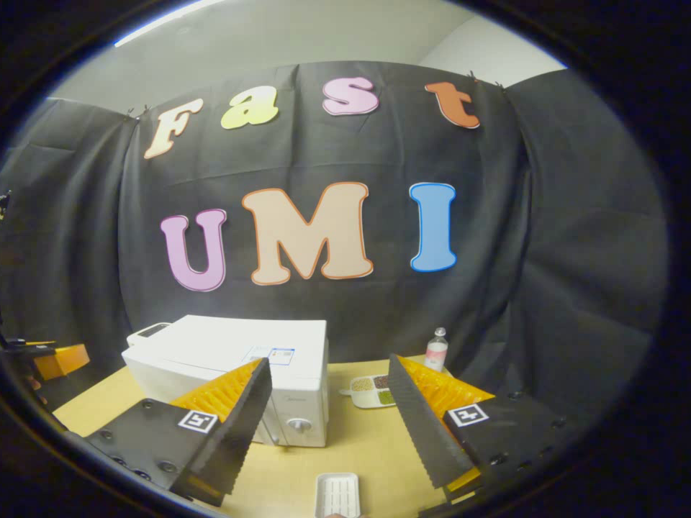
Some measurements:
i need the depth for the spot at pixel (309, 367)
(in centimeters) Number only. 33.8
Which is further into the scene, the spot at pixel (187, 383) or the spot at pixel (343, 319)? spot at pixel (343, 319)
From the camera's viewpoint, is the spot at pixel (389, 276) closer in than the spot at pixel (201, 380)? no
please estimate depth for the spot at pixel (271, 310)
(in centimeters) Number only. 68.2
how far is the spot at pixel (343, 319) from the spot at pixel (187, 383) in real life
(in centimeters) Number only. 50.3
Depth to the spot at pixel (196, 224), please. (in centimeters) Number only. 64.2
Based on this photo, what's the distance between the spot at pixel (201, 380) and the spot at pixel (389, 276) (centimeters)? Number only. 58.0
